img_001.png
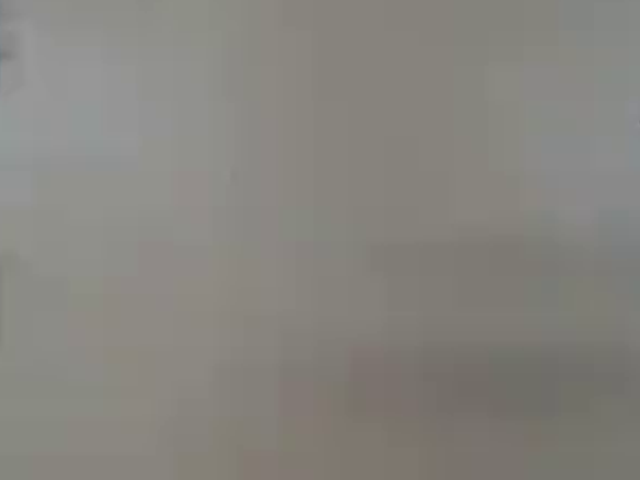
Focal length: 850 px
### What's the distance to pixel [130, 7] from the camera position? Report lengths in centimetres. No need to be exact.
~60 cm

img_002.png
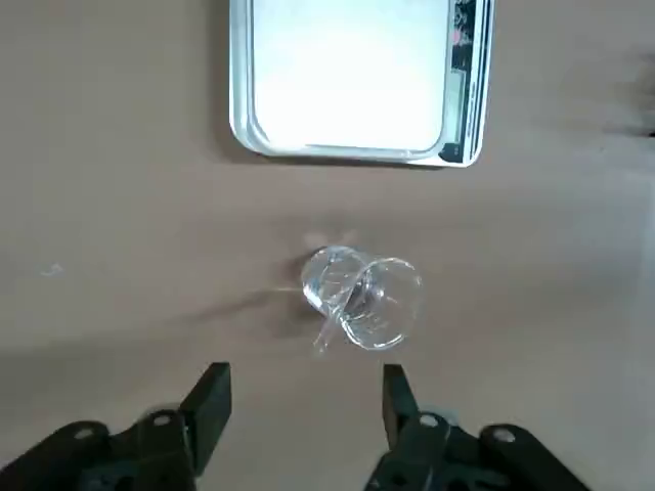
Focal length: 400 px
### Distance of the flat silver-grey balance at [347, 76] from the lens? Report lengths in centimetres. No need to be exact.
~25 cm

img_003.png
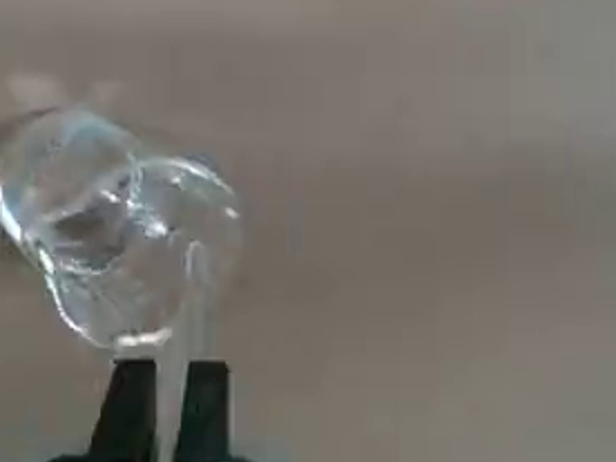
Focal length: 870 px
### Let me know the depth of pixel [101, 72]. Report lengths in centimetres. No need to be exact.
~29 cm

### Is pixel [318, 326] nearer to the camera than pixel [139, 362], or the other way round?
pixel [139, 362]

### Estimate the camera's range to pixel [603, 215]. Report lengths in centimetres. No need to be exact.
~49 cm

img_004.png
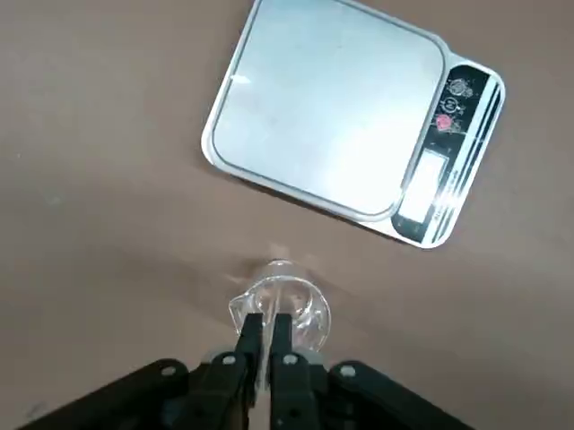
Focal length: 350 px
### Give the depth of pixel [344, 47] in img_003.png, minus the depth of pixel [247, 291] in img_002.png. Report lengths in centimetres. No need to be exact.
7 cm

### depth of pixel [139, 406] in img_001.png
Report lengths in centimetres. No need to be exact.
~63 cm

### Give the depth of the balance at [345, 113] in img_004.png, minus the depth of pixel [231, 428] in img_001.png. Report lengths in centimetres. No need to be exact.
-38 cm

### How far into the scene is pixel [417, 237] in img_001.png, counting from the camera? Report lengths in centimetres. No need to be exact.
~63 cm

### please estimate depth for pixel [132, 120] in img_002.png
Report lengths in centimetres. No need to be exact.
~23 cm

